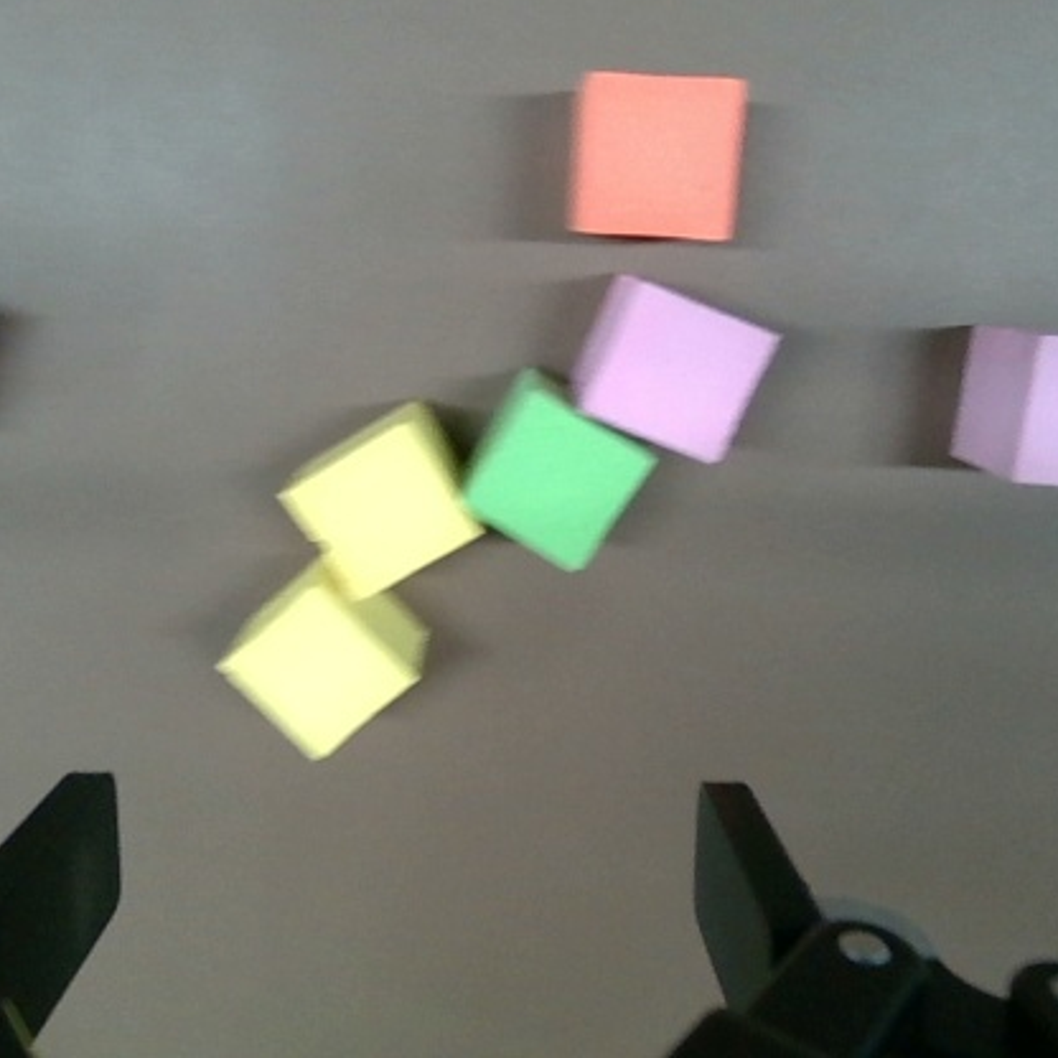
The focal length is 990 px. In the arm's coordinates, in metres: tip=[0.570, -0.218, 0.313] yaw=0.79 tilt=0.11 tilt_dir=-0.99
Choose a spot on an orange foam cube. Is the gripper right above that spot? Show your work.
Orange foam cube: pixel (657, 136)
Where the gripper would land: (462, 475)
Gap right in the image ≈ 0.081 m
Gap up in the image ≈ 0.142 m
Image right, in the arm's axes = (cos(yaw), sin(yaw)) = (cos(0.79), sin(0.79)) = (0.704, 0.710)
Image up, in the arm's axes = (-sin(yaw), cos(yaw)) = (-0.710, 0.704)
Move = gap right × image right + gap up × image up = 0.081 × (0.704, 0.710) + 0.142 × (-0.710, 0.704) = (-0.044, 0.157) m
Goal = tip + move = (0.570, -0.218) + (-0.044, 0.157) = (0.526, -0.061) m
Length of the move = √((-0.044)² + 0.157²) = 0.163 m
Lined up (within 0.02 m)? 0.163 ≥ 0.02, so no
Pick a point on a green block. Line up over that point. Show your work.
Green block: pixel (555, 474)
Where the gripper would land: (462, 475)
Gap right in the image ≈ 0.040 m
Gap up in the image ≈ 0.005 m
Image right, in the arm's axes = (cos(yaw), sin(yaw)) = (cos(0.79), sin(0.79)) = (0.704, 0.710)
Image up, in the arm's axes = (-sin(yaw), cos(yaw)) = (-0.710, 0.704)
Move = gap right × image right + gap up × image up = 0.040 × (0.704, 0.710) + 0.005 × (-0.710, 0.704) = (0.025, 0.032) m
Goal = tip + move = (0.570, -0.218) + (0.025, 0.032) = (0.595, -0.186) m
Length of the move = √(0.025² + 0.032²) = 0.041 m
Lined up before the move (within 0.02 m)? 0.041 ≥ 0.02, so no
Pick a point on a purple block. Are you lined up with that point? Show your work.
Purple block: pixel (670, 370)
Where the gripper would land: (462, 475)
Gap right in the image ≈ 0.088 m
Gap up in the image ≈ 0.049 m
Image right, in the arm's axes = (cos(yaw), sin(yaw)) = (cos(0.79), sin(0.79)) = (0.704, 0.710)
Image up, in the arm's axes = (-sin(yaw), cos(yaw)) = (-0.710, 0.704)
Move = gap right × image right + gap up × image up = 0.088 × (0.704, 0.710) + 0.049 × (-0.710, 0.704) = (0.027, 0.097) m
Goal = tip + move = (0.570, -0.218) + (0.027, 0.097) = (0.597, -0.121) m
Length of the move = √(0.027² + 0.097²) = 0.101 m
Lined up (within 0.02 m)? 0.101 ≥ 0.02, so no
